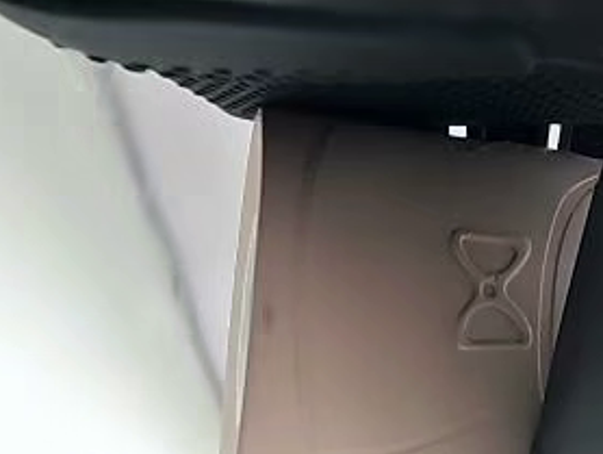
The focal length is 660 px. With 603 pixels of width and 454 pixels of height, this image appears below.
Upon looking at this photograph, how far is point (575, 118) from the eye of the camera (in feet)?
0.282

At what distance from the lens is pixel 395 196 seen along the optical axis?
88 mm

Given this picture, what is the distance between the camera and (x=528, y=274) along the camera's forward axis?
8.2 cm

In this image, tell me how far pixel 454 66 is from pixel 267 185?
3.4cm

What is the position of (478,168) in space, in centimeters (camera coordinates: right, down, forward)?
(2.4, -0.8, 9.0)

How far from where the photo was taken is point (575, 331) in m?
0.067

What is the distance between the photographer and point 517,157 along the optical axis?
0.295 feet

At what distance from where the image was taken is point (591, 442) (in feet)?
0.213

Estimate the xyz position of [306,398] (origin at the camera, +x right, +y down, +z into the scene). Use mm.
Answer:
(1, 22, 86)

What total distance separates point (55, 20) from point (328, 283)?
0.040m

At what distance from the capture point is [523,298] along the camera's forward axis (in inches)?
3.22

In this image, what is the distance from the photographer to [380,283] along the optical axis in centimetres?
8.5

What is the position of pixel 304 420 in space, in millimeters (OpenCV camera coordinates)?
(1, 25, 86)

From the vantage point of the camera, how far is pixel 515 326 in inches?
3.19
